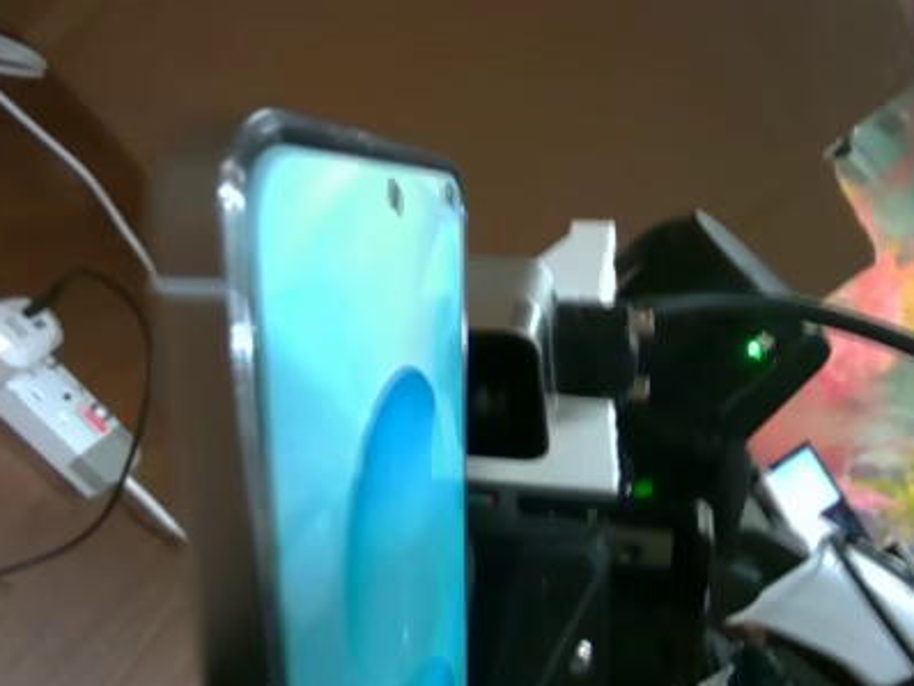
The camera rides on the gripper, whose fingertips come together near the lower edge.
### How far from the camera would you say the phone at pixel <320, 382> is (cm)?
6.5

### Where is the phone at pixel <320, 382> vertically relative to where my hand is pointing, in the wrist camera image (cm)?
4.6 up

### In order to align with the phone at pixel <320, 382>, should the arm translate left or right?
left

